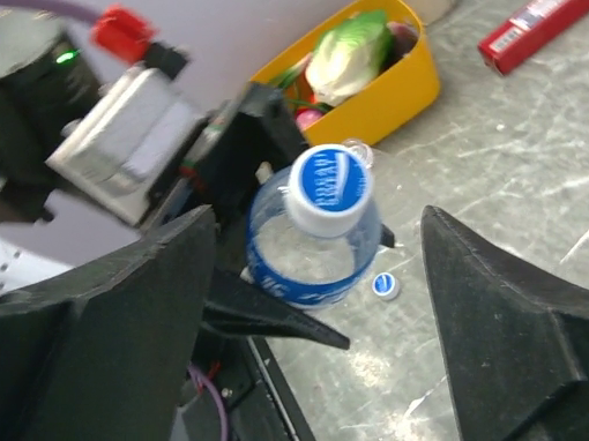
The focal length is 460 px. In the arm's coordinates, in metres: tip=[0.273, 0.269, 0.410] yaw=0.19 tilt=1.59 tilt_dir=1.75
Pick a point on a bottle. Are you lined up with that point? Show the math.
Bottle: at (313, 218)
Where the gripper would land if it went straight down: (545, 432)
Offset right in the picture ≈ -0.008 m
Offset up in the picture ≈ 0.009 m
Picture right, in the arm's axes = (cos(yaw), sin(yaw)) = (cos(0.19), sin(0.19)) = (0.982, 0.189)
Picture up, in the arm's axes = (-sin(yaw), cos(yaw)) = (-0.189, 0.982)
Move = offset right × picture right + offset up × picture up = -0.008 × (0.982, 0.189) + 0.009 × (-0.189, 0.982) = (-0.010, 0.007) m
Target = tip + move = (0.273, 0.269) + (-0.010, 0.007) = (0.263, 0.276) m
Length of the move = √((-0.010)² + 0.007²) = 0.012 m
Lined up (within 0.02 m)? 0.012 < 0.02, so yes
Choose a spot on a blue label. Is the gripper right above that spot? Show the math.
Blue label: at (333, 176)
Where the gripper would land if it went straight down: (545, 432)
Offset right in the picture ≈ 0.002 m
Offset up in the picture ≈ 0.022 m
Picture right, in the arm's axes = (cos(yaw), sin(yaw)) = (cos(0.19), sin(0.19)) = (0.982, 0.189)
Picture up, in the arm's axes = (-sin(yaw), cos(yaw)) = (-0.189, 0.982)
Move = offset right × picture right + offset up × picture up = 0.002 × (0.982, 0.189) + 0.022 × (-0.189, 0.982) = (-0.002, 0.022) m
Target = tip + move = (0.273, 0.269) + (-0.002, 0.022) = (0.271, 0.291) m
Length of the move = √((-0.002)² + 0.022²) = 0.022 m
Lined up (within 0.02 m)? 0.022 ≥ 0.02, so no
